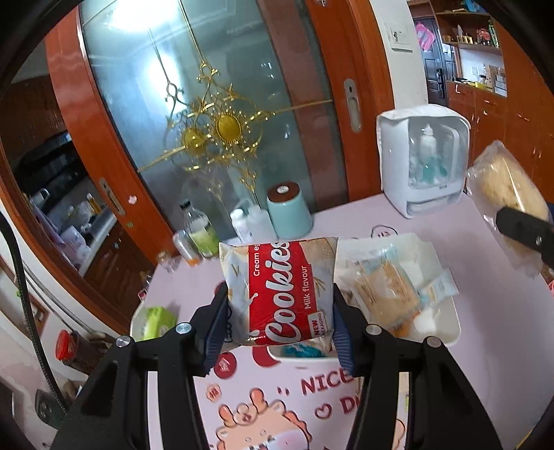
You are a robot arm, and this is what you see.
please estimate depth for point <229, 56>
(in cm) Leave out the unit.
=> 37.9
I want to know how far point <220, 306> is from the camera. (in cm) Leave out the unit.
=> 9.2
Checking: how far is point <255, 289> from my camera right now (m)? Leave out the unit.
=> 0.105
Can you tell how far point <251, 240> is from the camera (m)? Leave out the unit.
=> 0.617
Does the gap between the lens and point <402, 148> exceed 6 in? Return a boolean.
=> True
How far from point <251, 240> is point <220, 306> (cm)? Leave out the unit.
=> 52.8
